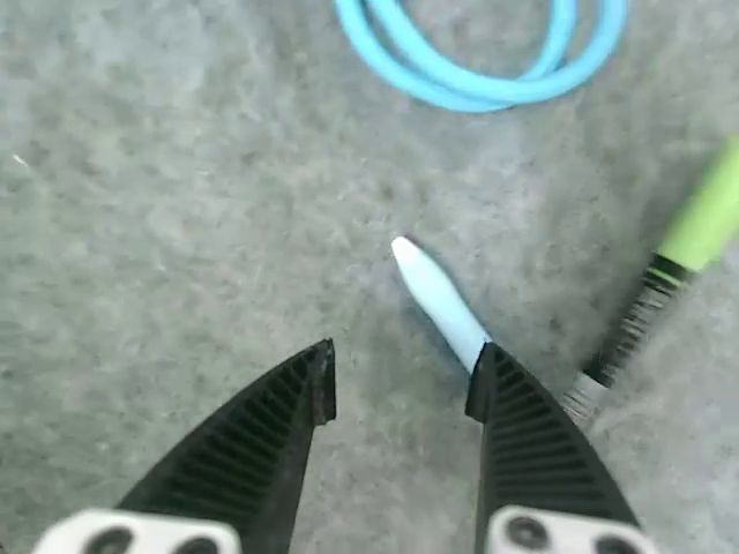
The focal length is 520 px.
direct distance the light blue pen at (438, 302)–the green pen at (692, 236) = 7 cm
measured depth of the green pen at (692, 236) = 15 cm
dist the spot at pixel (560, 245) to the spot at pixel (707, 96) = 6 cm
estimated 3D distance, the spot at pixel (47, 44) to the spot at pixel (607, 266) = 16 cm
